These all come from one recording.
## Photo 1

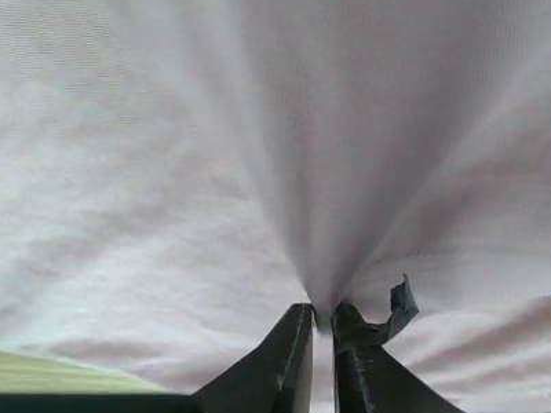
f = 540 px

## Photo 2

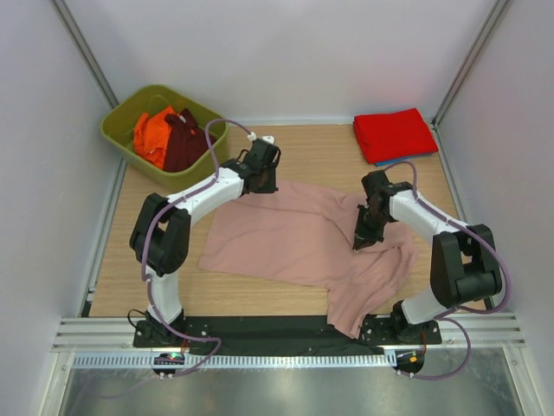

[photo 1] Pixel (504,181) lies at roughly fifteen centimetres from the camera.
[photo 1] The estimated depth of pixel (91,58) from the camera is seventeen centimetres.
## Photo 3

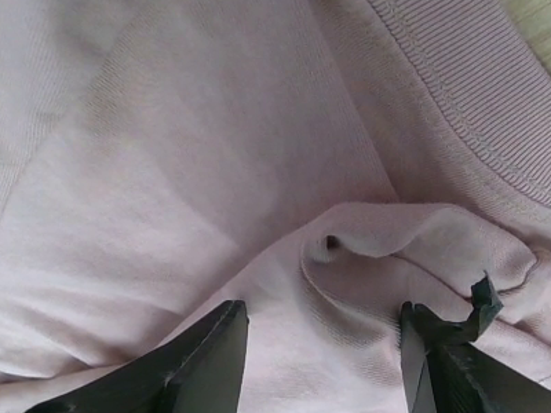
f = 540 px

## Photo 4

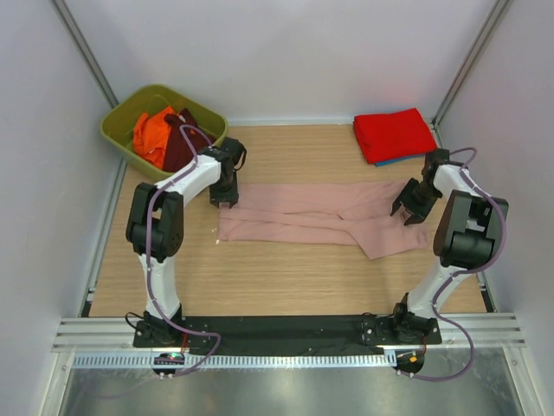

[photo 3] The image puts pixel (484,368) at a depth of nine centimetres.
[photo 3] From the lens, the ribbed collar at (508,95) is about twelve centimetres away.
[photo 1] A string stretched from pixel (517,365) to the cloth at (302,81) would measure thirteen centimetres.
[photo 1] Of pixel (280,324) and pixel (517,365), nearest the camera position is pixel (280,324).
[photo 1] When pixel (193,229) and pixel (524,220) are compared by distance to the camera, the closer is pixel (524,220).
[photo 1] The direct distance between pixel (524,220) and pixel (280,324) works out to eight centimetres.
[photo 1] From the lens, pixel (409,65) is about thirteen centimetres away.
